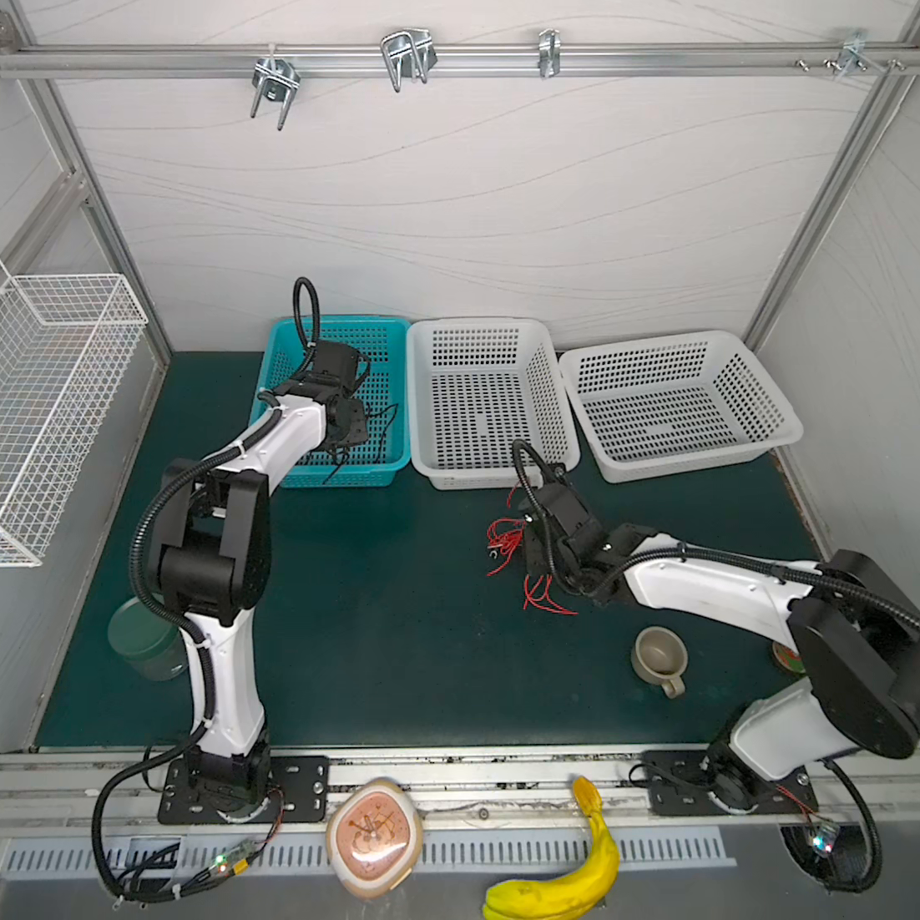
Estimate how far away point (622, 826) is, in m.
0.734
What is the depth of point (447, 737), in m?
0.793
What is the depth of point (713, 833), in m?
0.730
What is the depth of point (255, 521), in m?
0.534
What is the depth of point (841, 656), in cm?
44.7
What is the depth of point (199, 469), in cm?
53.4
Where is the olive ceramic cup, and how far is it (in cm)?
(659, 655), 85.5 cm
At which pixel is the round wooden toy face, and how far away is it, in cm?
(376, 819), 70.8 cm
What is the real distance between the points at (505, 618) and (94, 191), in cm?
92.4
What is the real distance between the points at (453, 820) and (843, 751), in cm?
44.0
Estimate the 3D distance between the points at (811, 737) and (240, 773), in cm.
55.7
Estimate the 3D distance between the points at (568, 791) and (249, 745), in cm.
40.3
